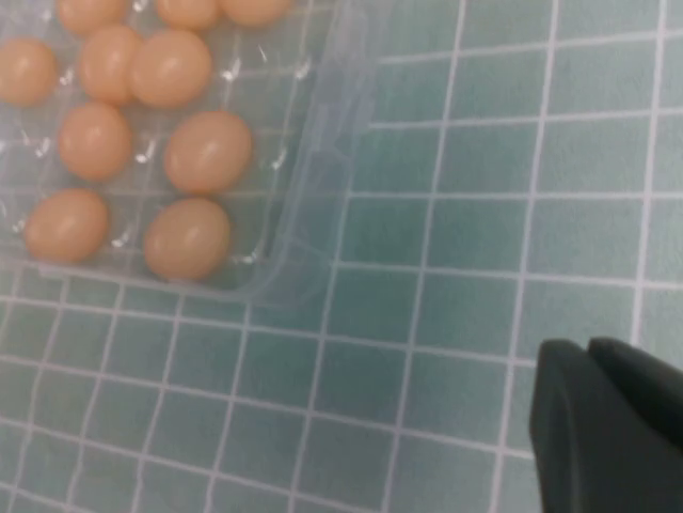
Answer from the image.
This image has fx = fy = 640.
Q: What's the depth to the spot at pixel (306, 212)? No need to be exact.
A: Close to 14in.
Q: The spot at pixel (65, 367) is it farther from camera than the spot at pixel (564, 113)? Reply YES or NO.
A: YES
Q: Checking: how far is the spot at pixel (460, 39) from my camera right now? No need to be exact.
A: Roughly 13in.
